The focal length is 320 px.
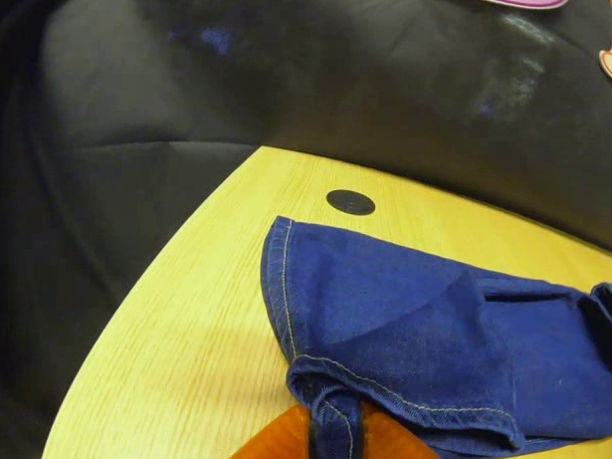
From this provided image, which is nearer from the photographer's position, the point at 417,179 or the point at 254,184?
the point at 254,184

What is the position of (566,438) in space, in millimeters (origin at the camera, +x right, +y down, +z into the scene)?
(168, 147, 109)

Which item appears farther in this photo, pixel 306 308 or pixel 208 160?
pixel 208 160

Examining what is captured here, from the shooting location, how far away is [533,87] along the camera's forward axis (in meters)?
0.30

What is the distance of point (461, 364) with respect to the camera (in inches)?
5.89

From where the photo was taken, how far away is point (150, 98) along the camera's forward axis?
377 mm

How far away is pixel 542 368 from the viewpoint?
158 mm

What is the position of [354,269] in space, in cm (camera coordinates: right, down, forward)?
(3.5, 3.2, 22.7)

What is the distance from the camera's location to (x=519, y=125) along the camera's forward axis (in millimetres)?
345

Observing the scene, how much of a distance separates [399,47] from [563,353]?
0.41m

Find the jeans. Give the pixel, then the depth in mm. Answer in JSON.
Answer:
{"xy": [465, 353], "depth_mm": 157}

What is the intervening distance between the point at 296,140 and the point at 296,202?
0.507ft

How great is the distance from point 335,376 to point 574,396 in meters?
0.18

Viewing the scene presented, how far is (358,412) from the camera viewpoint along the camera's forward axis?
0.11 m

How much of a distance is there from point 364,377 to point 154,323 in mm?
125

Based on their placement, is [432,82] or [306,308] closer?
[306,308]

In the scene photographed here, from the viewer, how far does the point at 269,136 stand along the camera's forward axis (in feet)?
1.43

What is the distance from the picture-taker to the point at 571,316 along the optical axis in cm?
21.0
